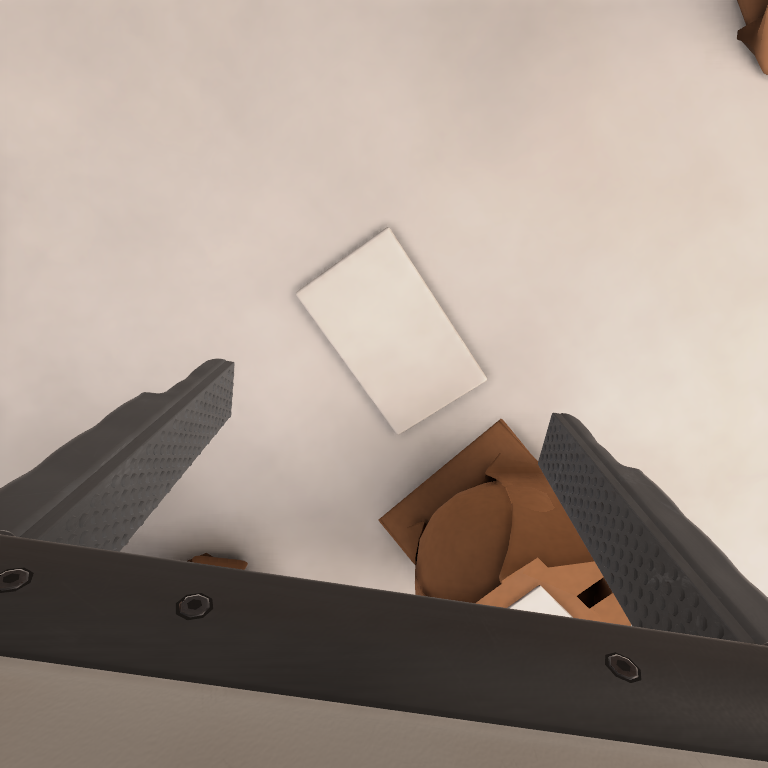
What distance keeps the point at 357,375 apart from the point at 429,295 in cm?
7.8

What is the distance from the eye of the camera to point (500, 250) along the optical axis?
0.347m

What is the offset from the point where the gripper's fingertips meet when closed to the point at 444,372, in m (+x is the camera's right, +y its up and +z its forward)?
(0.041, 0.021, 0.161)

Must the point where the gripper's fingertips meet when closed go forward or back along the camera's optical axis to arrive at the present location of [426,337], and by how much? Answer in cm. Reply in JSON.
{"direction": "forward", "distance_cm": 15.3}

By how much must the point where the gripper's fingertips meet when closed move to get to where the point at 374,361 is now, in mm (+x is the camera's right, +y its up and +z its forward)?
(-9, 29, 160)

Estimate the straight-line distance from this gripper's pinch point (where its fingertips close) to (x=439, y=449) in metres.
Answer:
0.192

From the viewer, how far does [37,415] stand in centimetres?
39.4

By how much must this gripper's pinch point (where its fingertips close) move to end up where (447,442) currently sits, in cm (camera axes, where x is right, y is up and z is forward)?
(4.6, -3.3, 18.2)

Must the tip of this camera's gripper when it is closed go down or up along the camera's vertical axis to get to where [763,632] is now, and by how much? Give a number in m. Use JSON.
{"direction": "down", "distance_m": 0.035}

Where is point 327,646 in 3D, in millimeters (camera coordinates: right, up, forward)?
(-7, -33, 65)

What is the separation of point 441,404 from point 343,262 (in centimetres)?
12.4

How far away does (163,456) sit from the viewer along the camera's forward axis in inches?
5.62

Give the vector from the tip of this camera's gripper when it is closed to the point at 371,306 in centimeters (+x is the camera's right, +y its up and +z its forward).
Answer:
(-1.1, 6.7, 14.8)

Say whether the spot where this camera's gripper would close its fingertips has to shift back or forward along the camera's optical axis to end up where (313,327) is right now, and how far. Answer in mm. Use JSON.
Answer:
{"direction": "forward", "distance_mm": 159}

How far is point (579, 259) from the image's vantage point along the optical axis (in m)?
0.347

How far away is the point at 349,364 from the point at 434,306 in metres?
0.074

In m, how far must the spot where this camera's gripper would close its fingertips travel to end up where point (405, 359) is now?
0.162

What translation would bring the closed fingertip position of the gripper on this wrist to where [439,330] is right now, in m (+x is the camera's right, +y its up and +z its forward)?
(0.037, 0.050, 0.152)

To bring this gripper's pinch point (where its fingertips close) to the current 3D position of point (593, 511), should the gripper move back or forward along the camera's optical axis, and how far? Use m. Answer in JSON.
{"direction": "back", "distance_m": 0.050}

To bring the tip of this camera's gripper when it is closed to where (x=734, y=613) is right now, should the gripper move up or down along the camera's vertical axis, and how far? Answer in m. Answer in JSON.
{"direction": "down", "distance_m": 0.033}
